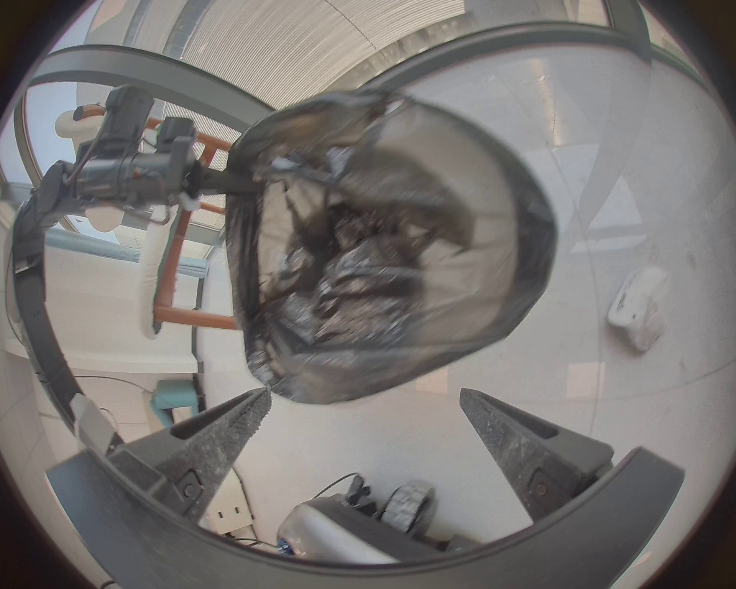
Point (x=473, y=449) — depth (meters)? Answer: Roughly 0.273 m from the viewpoint.
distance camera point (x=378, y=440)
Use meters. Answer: It's roughly 0.391 m from the lens.
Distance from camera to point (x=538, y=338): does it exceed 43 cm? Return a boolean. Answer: false
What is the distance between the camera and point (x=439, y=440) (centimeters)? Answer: Point (x=439, y=440) sits about 31.5 cm away.
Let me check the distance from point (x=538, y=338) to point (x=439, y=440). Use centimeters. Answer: It comes to 25.3 cm.
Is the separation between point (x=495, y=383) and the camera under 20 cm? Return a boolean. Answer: false
